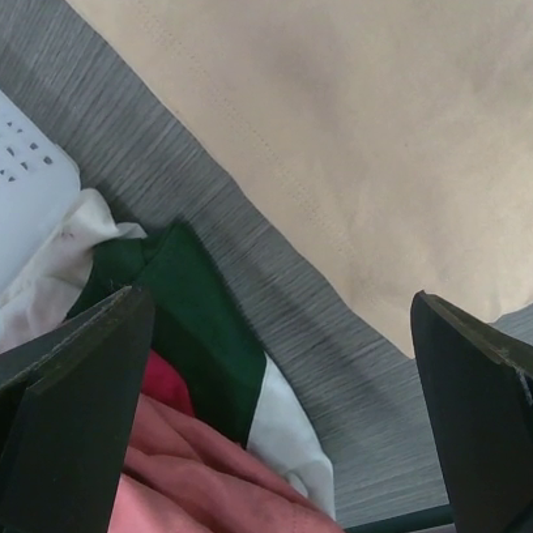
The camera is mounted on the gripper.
Which way should the gripper drift, left or right, to bump into the tan cloth at [461, 109]?
[A] left
[B] right
Answer: [B] right
Which way, left or right, should the tan cloth at [461, 109] be pushed, as seen from the camera, to bring it to the middle of the picture?
[A] left
[B] right
Answer: [A] left
